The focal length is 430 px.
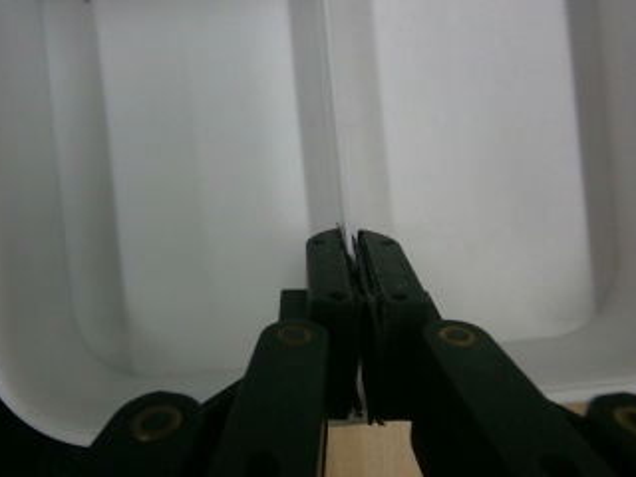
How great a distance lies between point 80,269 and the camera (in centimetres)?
16.6

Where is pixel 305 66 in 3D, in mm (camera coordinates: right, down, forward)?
(-5, -66, 165)

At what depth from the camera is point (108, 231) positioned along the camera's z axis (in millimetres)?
167

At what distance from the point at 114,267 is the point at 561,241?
0.580 ft

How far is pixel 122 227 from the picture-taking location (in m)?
0.167

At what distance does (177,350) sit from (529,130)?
0.163 m

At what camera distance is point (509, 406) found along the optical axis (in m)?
0.056

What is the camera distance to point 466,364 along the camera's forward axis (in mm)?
64

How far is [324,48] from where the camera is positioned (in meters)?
0.164

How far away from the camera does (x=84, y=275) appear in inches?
6.55

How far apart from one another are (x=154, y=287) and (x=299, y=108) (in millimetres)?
89

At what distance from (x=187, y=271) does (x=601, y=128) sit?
0.564 ft

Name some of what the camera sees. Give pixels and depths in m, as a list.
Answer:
- tray (167, 179): 0.168 m

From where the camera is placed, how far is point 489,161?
0.170 metres

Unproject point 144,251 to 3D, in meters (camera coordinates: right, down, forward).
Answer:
(-0.068, 0.005, 0.167)
